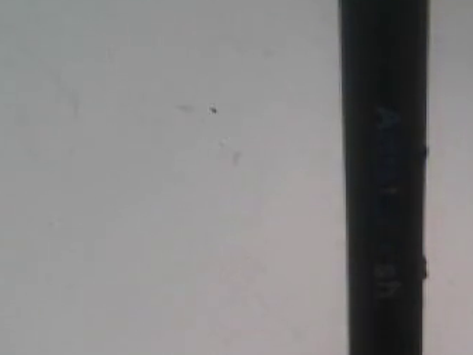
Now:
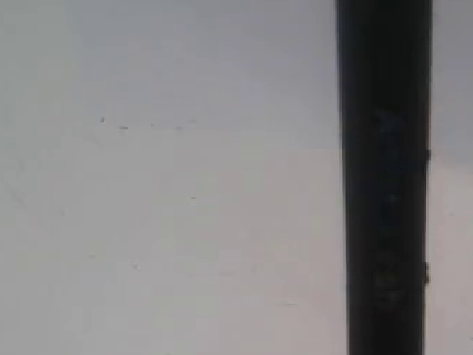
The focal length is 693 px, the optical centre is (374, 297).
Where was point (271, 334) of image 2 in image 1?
[1, 100]
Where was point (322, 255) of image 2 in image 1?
[46, 12]
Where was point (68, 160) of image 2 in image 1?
out of view
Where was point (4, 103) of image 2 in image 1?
out of view
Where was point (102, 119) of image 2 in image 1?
out of view
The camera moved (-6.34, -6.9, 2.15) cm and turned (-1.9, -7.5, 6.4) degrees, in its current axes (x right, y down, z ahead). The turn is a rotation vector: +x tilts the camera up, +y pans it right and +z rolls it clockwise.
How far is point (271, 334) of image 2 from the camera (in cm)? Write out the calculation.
Same point in image 1: (1, 100)
Lens distortion: small
With the camera's turn undone = (1, 100) rotated by (1.9, 7.5, -6.4) degrees = (89, 124)
Disparity in y = 124 - 334 = -210 px
Pixels from centre = 124 - 297 = -173 px
Depth = (focal length * move down - pixels from centre * move ahead) / disparity = (693 * (-6.9) - (-173) * 2.15) / (-210) = (-4781.7 - (-371.95)) / (-210) = -4409.75 / (-210) = 21.0 cm
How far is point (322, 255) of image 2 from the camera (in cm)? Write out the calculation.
Same point in image 1: (46, 12)
Lens distortion: small
With the camera's turn undone = (46, 12) rotated by (1.9, 7.5, -6.4) degrees = (118, 33)
Disparity in y = 33 - 255 = -222 px
Pixels from centre = 33 - 297 = -264 px
Depth = (focal length * move down - pixels from centre * move ahead) / disparity = (693 * (-6.9) - (-264) * 2.15) / (-222) = (-4781.7 - (-567.6)) / (-222) = -4214.1 / (-222) = 19.0 cm
